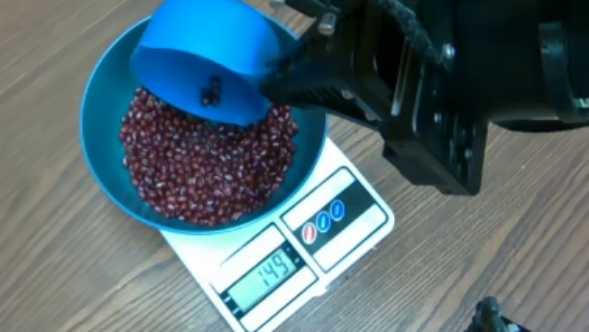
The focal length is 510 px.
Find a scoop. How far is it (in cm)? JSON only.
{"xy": [203, 53], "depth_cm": 26.0}
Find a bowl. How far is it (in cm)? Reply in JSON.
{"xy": [98, 131], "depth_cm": 36.1}
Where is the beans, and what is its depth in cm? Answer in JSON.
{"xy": [197, 167], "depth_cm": 37.9}
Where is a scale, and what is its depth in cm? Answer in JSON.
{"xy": [354, 243], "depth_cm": 39.1}
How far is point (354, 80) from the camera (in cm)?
19.5
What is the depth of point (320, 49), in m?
0.214
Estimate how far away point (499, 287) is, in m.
0.388
